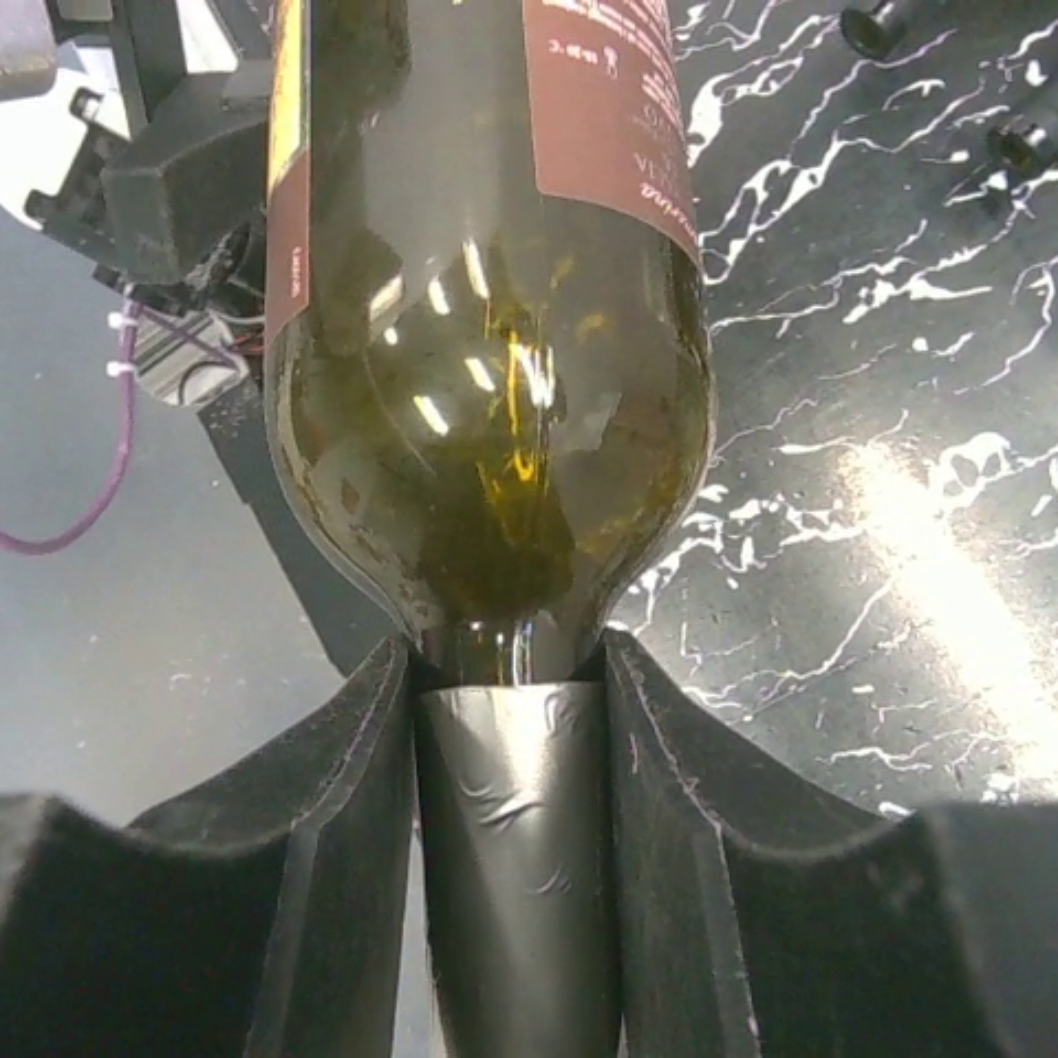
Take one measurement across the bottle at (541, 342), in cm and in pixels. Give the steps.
True size ~ 6.5 cm
Edges: (270, 342), (704, 342)
Apparent size = 704 - 270 = 434 px
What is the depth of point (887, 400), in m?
0.407
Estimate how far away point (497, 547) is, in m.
0.119
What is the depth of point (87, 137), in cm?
35.4
